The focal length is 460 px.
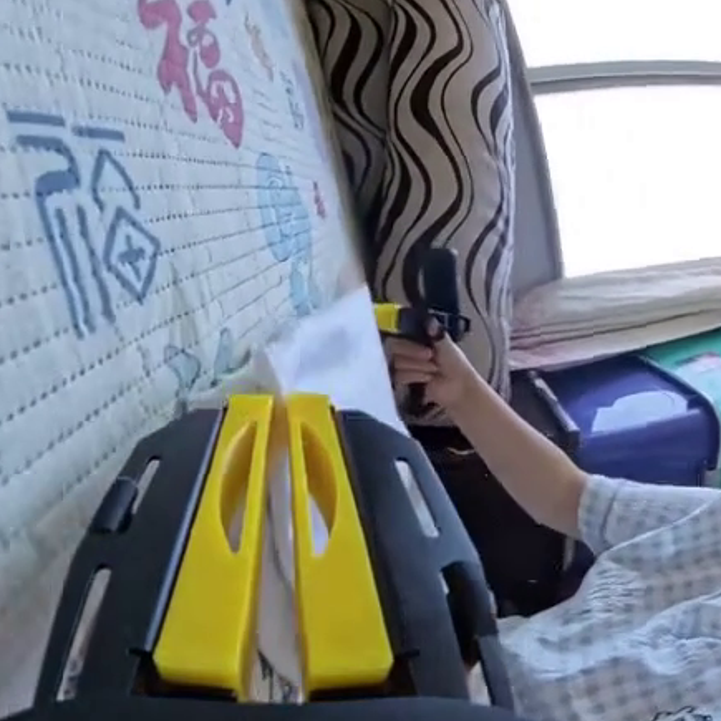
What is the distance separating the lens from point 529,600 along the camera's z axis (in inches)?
36.08

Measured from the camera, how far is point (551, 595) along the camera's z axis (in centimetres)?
89.8

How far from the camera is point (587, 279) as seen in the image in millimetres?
1289

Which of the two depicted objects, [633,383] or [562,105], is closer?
[633,383]

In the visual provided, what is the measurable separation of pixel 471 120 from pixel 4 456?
913 millimetres

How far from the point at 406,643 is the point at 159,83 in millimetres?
221

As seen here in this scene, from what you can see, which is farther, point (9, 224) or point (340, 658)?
point (9, 224)

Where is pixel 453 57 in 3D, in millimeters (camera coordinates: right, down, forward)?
(195, -573, 784)

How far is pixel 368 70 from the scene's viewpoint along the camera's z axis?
0.901 meters

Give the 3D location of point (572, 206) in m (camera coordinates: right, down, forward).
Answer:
(0.706, -0.502, 1.424)

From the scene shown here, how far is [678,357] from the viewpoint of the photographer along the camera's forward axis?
1061 mm

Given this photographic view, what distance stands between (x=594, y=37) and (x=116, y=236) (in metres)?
1.778

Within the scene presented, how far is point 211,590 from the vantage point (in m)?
0.067

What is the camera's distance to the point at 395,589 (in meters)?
0.071

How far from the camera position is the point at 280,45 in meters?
0.449

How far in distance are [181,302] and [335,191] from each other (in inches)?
21.26

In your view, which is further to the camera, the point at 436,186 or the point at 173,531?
the point at 436,186

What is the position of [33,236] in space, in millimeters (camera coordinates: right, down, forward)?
(-83, -34, 99)

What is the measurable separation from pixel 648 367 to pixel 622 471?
366 mm

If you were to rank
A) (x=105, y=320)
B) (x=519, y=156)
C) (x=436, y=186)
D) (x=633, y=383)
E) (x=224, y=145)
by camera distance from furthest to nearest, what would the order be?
1. (x=519, y=156)
2. (x=633, y=383)
3. (x=436, y=186)
4. (x=224, y=145)
5. (x=105, y=320)

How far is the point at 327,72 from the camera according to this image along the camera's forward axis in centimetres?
89.9

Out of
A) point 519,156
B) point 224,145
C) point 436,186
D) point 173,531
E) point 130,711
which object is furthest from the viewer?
point 519,156

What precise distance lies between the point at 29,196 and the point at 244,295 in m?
0.144
